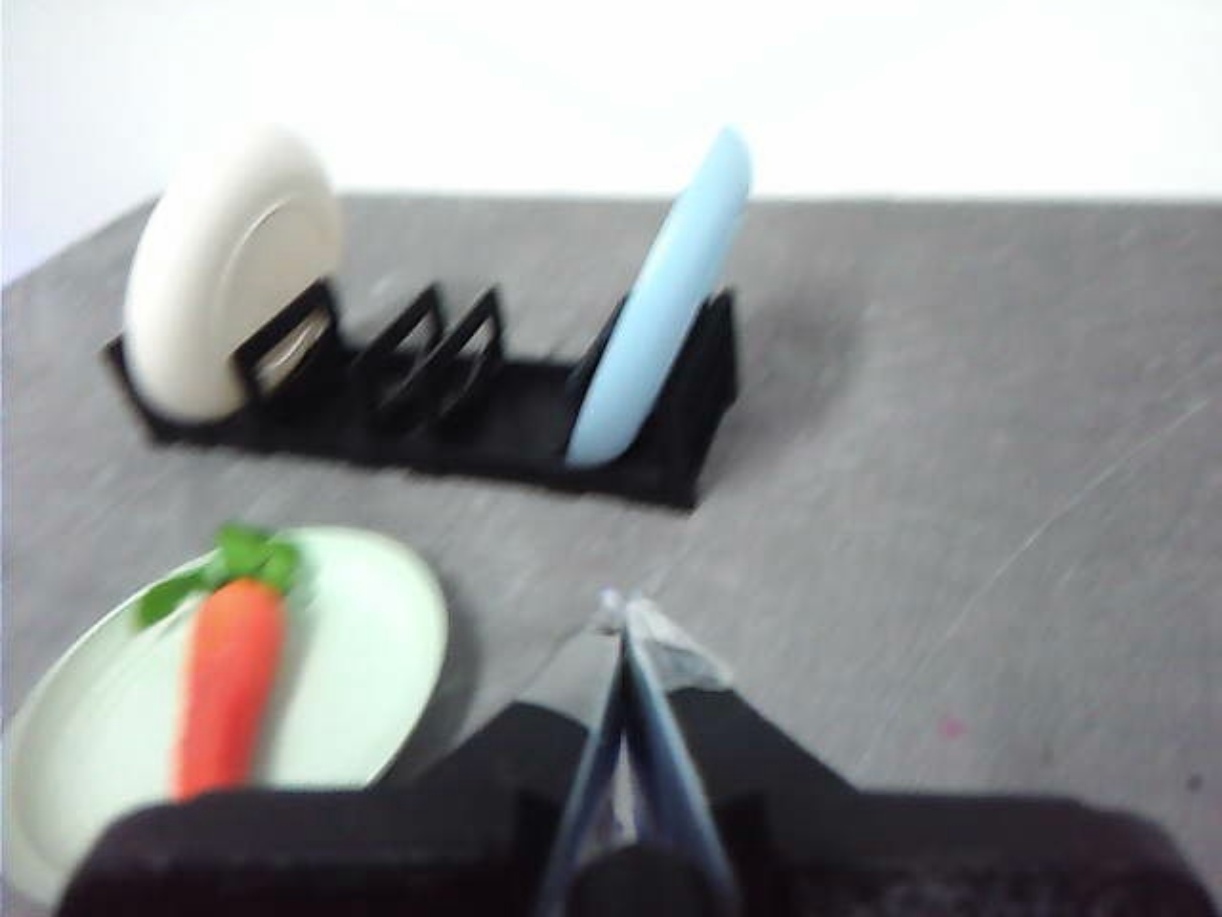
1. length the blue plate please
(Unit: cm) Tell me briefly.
The maximum extent of the blue plate is roughly 18.4 centimetres.
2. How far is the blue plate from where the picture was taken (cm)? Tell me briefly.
The blue plate lies at roughly 38.4 centimetres from the camera.
